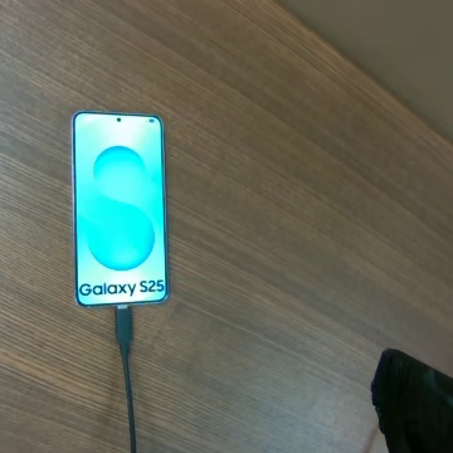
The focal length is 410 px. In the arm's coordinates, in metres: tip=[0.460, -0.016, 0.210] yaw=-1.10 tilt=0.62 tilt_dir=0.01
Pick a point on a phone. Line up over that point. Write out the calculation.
Phone: pixel (118, 139)
Going straight down, the gripper lands at: (87, 297)
Gap right in the image ~ 0.020 m
Gap up in the image ~ 0.122 m
Image right, in the arm's axes = (cos(yaw), sin(yaw)) = (cos(-1.10), sin(-1.10)) = (0.454, -0.891)
Image up, in the arm's axes = (-sin(yaw), cos(yaw)) = (0.891, 0.454)
Move = gap right * image right + gap up * image up = 0.020 * (0.454, -0.891) + 0.122 * (0.891, 0.454) = (0.118, 0.038) m
Goal = tip + move = (0.460, -0.016) + (0.118, 0.038) = (0.578, 0.022) m
Length of the move = sqrt(0.118**2 + 0.038**2) = 0.124 m
Lined up to begin with (within 0.02 m)? 0.124 >= 0.02, so no
